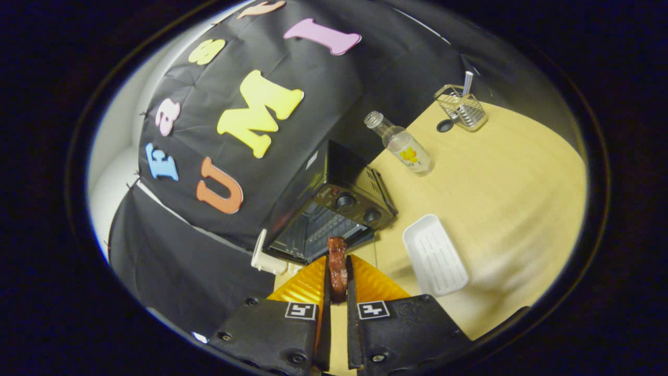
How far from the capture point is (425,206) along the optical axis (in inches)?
12.82

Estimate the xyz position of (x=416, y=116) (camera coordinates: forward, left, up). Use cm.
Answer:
(54.2, -32.7, 34.6)

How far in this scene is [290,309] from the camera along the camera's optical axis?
0.182 feet

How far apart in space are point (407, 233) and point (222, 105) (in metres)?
0.859

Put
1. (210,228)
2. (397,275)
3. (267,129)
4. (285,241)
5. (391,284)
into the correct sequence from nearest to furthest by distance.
(391,284)
(397,275)
(285,241)
(267,129)
(210,228)

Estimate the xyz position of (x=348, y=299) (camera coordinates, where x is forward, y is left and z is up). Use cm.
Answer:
(7.3, -0.8, -6.6)

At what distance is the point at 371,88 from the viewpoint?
48.9cm

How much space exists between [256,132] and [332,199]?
0.537 m

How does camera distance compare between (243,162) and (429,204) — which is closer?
(429,204)

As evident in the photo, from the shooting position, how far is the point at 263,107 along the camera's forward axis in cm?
54.1

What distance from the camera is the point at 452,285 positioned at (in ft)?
0.573

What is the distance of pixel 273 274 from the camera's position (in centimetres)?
73.4

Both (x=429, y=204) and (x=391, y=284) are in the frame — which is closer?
(x=391, y=284)

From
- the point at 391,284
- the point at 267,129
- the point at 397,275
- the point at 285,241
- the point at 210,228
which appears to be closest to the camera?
the point at 391,284

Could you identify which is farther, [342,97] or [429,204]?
[342,97]

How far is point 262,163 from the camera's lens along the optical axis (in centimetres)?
67.2

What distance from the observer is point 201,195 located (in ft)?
2.435

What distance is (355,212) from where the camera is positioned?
12.81 inches

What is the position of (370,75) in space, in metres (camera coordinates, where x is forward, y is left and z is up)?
(0.456, -0.134, 0.483)

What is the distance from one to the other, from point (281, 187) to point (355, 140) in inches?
15.99

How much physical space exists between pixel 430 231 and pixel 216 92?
0.954 m

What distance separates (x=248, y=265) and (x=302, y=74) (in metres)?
0.997

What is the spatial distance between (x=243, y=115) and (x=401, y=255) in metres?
0.774
